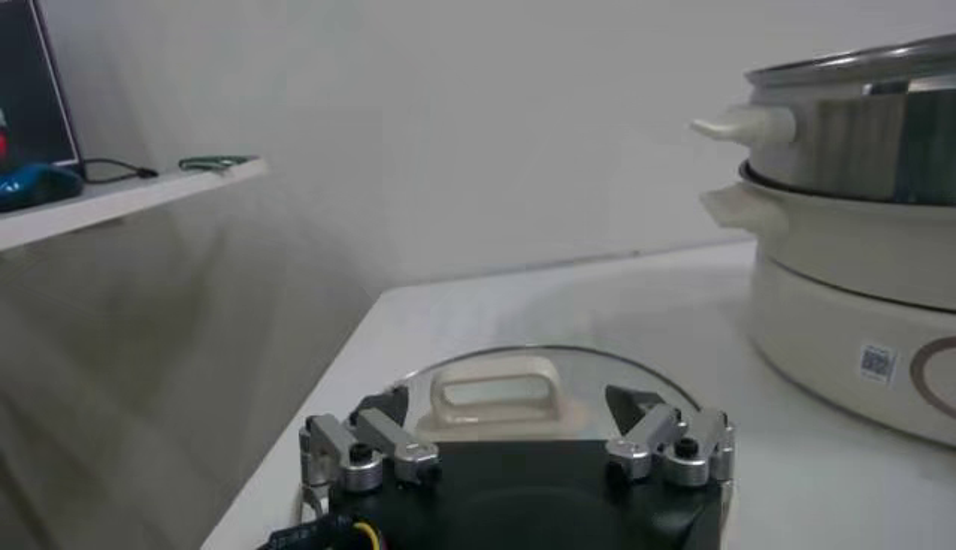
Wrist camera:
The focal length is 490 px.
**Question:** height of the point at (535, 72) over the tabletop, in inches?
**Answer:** 10.0 in

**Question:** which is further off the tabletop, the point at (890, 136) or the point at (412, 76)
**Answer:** the point at (412, 76)

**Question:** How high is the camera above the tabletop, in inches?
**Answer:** 9.3 in

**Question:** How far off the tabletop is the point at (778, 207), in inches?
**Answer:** 5.4 in

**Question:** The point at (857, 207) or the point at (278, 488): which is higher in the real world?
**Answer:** the point at (857, 207)

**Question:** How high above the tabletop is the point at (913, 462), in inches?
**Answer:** 0.0 in

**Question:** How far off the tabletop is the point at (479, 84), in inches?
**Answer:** 9.9 in

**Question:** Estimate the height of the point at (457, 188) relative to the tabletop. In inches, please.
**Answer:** 4.9 in

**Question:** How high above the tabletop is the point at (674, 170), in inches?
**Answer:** 4.2 in

